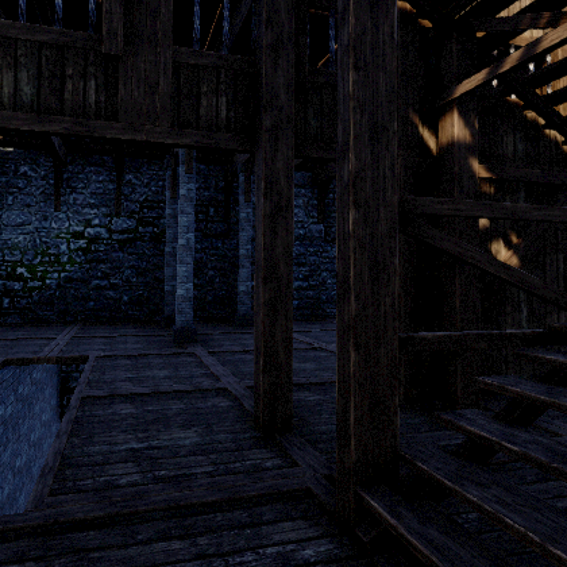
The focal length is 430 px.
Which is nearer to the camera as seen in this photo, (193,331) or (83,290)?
(193,331)

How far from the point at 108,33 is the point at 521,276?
4317mm

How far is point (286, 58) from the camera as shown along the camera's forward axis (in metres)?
4.51

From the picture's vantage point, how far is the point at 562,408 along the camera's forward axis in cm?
266

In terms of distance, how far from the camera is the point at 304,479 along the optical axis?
139 inches

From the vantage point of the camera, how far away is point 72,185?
14608 millimetres

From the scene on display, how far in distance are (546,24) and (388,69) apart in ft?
7.95

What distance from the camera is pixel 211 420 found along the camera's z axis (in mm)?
4928

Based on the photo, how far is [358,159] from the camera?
2778 mm

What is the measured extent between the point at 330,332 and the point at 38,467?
28.6 ft

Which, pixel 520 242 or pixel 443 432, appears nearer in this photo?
pixel 443 432

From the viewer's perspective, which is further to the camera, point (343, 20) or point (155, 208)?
point (155, 208)

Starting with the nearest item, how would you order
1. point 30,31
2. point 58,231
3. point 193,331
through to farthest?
point 30,31
point 193,331
point 58,231

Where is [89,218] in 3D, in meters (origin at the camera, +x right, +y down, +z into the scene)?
(-6.99, -2.37, 14.85)

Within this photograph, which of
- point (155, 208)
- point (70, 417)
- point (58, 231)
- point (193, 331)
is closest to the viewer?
point (70, 417)

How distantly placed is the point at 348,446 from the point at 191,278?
813 cm

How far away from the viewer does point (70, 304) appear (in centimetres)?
1459

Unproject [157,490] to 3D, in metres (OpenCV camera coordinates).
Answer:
(-0.95, 1.53, 3.23)

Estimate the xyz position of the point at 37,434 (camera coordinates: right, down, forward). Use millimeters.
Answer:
(-6333, 3830, 10787)

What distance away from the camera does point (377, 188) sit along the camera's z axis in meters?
2.83

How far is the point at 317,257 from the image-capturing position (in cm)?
1759

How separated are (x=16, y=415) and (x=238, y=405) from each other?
586cm

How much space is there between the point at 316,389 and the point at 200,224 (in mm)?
11150
